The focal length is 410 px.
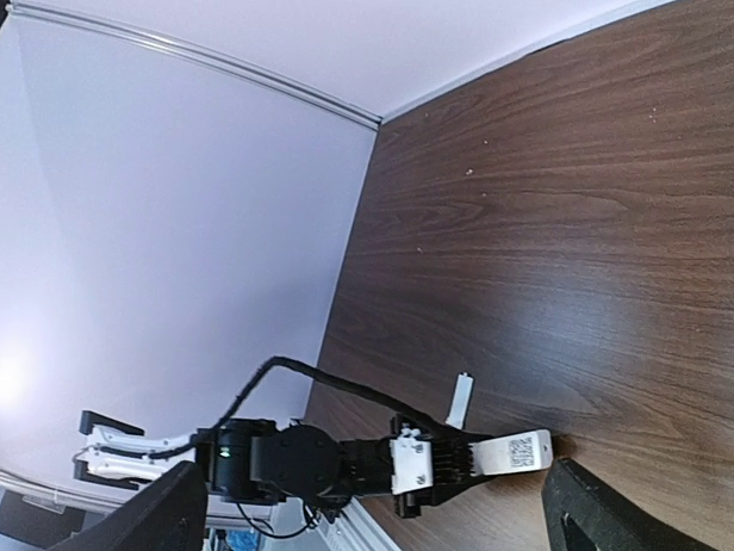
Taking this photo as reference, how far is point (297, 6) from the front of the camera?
55.6cm

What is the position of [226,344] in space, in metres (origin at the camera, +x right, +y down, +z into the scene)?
(-0.291, 0.142, 0.800)

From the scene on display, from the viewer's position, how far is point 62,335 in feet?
2.131

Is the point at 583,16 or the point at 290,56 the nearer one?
the point at 583,16

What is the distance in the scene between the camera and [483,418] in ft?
1.354

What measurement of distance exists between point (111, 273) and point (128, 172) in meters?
0.204

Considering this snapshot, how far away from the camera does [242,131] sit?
0.792 meters

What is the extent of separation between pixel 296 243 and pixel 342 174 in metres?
0.190

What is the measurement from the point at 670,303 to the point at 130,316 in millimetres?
849

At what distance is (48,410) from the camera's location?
2.074 ft

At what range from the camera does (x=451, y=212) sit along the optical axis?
1.846 ft

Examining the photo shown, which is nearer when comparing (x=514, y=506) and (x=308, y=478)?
(x=308, y=478)

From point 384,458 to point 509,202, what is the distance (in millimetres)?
322

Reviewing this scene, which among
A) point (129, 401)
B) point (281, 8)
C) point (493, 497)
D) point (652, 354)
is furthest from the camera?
point (129, 401)

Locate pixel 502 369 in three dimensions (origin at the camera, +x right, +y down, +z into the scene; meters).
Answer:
(0.145, 0.100, 0.410)

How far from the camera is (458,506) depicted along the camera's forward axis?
40.1 cm

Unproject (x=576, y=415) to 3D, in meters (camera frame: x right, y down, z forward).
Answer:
(0.188, 0.126, 0.315)

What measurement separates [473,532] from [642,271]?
1.040 feet

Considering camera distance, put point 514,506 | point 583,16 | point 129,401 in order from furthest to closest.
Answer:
point 129,401, point 583,16, point 514,506

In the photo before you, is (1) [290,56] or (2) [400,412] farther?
(1) [290,56]

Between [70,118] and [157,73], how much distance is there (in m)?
0.207

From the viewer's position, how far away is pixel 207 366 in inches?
30.92

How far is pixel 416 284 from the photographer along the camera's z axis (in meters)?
0.594
